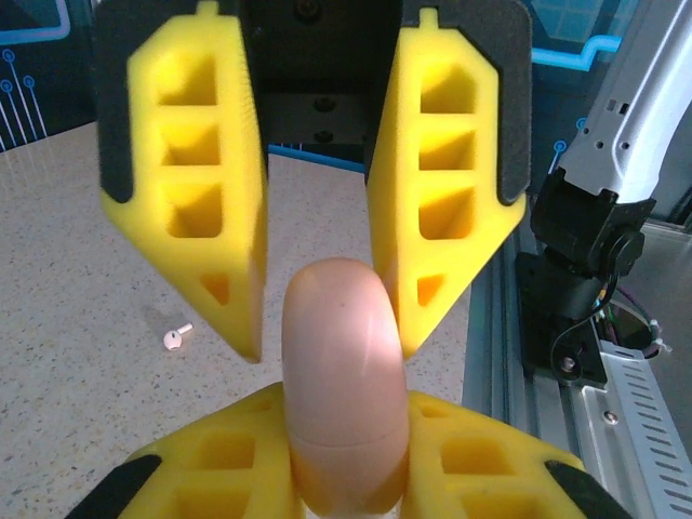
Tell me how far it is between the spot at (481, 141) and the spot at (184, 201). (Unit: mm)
That's roughly 56 millimeters.
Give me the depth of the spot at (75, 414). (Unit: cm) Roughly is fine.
I'd say 29 centimeters.
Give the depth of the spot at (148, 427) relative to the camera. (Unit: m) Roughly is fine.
Maybe 0.29 meters.
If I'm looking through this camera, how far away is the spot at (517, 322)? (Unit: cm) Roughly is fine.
Maybe 43 centimeters.
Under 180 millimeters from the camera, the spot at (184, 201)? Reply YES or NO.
YES.
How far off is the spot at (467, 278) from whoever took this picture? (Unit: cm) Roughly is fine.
The depth is 8 centimeters.
